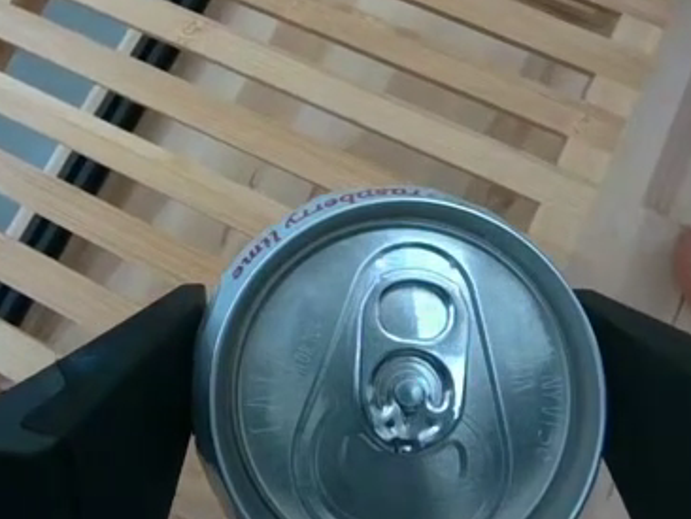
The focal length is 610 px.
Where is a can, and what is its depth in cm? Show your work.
Location: (399, 389)
Edge pixels: (197, 364), (599, 364)
Apparent span = 599 - 197 = 402 px
Actual span ≈ 5.7 cm
Distance = focal length * actual span / apparent span = 610 * 5.7 / 402 = 8.6 cm
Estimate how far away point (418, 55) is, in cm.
22.8
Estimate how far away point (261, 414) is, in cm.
8.4
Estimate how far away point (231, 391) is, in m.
0.08
